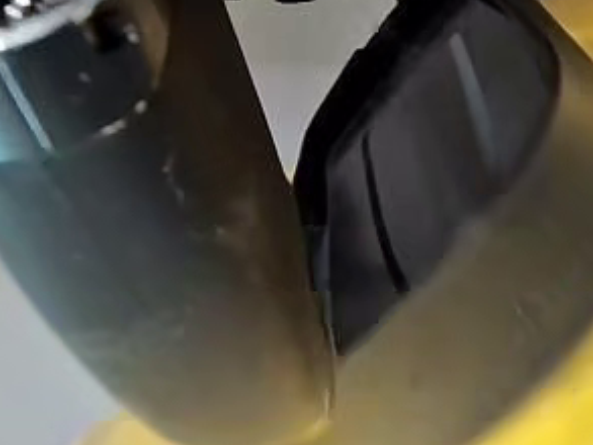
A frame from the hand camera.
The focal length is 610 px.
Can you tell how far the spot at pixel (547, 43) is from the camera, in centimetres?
I'd say 9.1 cm.
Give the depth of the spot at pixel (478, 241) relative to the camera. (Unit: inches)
3.5 in.
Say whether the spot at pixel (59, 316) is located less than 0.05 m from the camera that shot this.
no
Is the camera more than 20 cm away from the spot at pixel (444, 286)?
no
